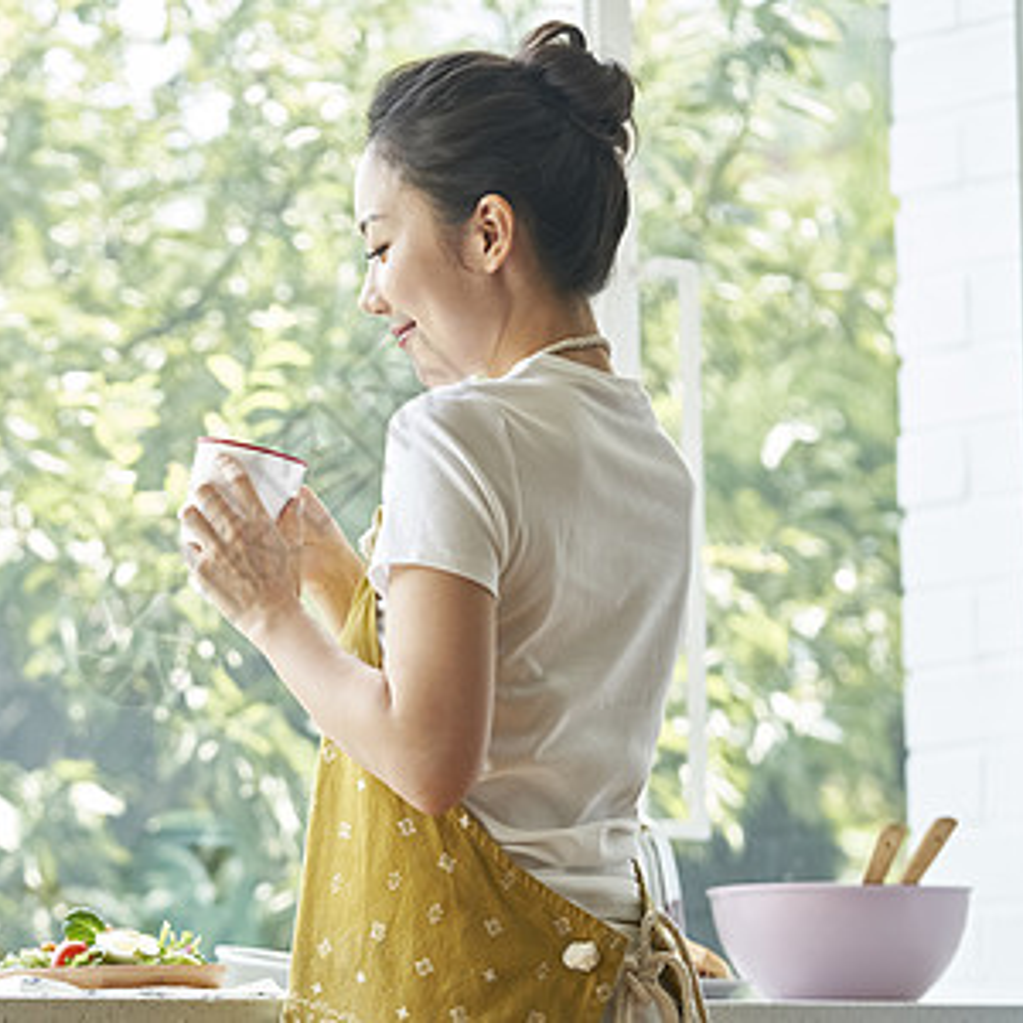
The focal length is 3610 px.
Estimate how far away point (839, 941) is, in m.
3.36
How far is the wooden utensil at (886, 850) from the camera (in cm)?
339.4
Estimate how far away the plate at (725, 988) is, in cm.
324.7
